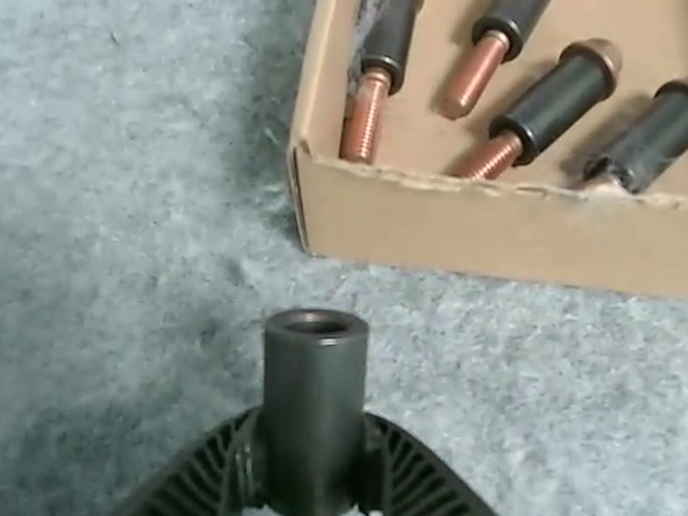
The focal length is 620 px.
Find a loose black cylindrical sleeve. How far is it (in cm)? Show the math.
Location: (316, 393)
Opposite edges: (262, 412), (363, 417)
Size in pixels = √((363 - 262)² + (417 - 412)²) = 101 px
Real size ≈ 1.8 cm
Distance = focal length × real size / size in pixels = 620 × 1.8 / 101 = 11.0 cm
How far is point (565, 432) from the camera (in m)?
0.160
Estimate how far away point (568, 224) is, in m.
0.147
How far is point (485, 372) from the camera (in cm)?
16.7
